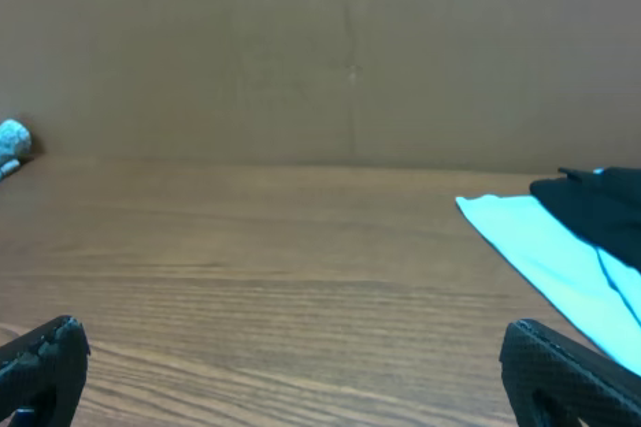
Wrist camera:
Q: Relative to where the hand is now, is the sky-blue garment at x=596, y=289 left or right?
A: Right
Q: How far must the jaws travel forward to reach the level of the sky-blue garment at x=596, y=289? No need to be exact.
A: About 223 mm
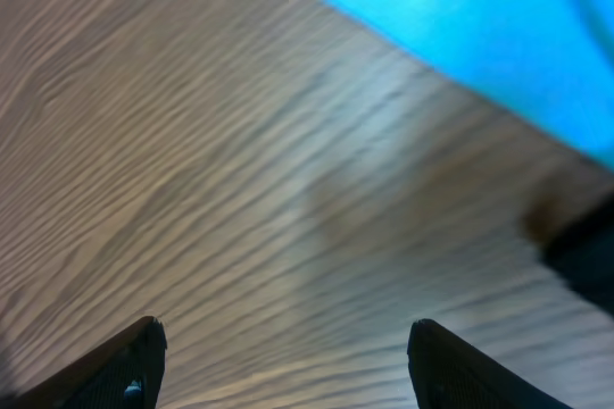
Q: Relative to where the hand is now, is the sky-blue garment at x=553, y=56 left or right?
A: Right
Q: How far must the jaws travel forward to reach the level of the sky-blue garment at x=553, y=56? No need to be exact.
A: About 73 mm
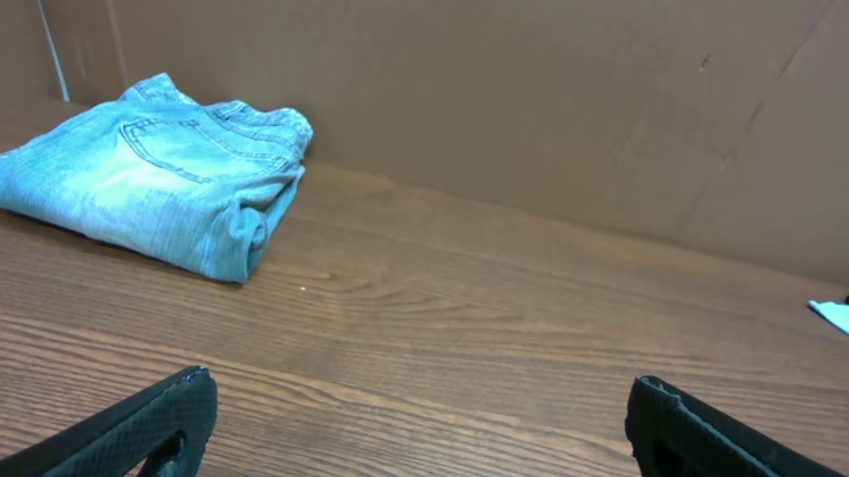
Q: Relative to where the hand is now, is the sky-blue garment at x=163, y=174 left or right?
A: Left
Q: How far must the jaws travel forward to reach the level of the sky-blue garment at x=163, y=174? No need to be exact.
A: About 283 mm
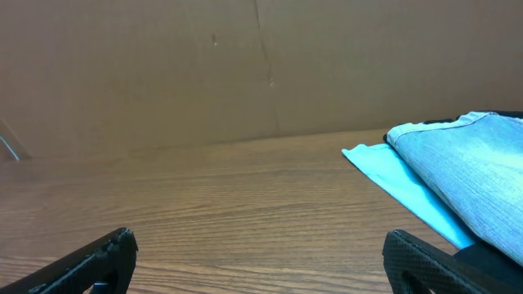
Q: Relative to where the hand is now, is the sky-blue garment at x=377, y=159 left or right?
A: Right
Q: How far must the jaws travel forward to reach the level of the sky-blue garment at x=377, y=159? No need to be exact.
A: About 342 mm
